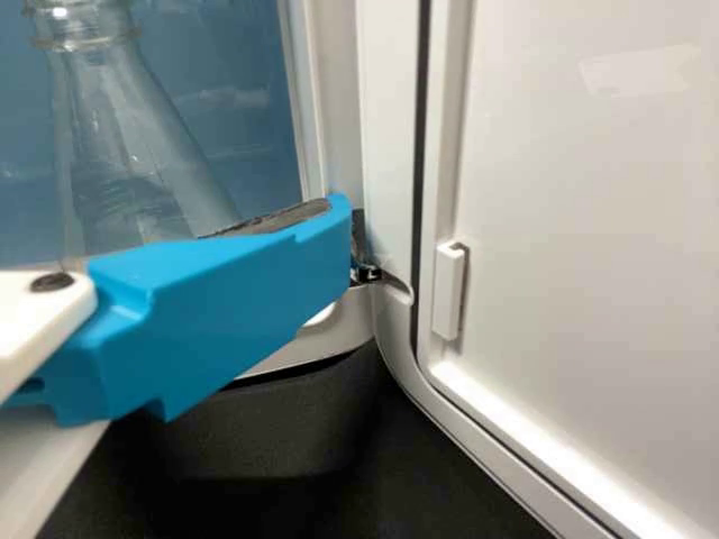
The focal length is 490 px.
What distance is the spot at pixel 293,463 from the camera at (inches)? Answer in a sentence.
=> The camera sees the spot at pixel 293,463 at a depth of 7.2 inches.
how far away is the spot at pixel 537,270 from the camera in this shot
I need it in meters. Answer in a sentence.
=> The spot at pixel 537,270 is at a depth of 0.125 meters.
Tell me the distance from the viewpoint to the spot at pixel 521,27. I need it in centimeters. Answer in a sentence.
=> The distance between the lens and the spot at pixel 521,27 is 10.5 centimeters.
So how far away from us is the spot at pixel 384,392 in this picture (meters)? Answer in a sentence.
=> Measured from the camera, the spot at pixel 384,392 is 0.205 meters away.
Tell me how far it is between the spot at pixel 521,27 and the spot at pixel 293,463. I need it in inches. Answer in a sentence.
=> The vector from the spot at pixel 521,27 to the spot at pixel 293,463 has a length of 6.2 inches.
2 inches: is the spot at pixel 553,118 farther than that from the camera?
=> Yes
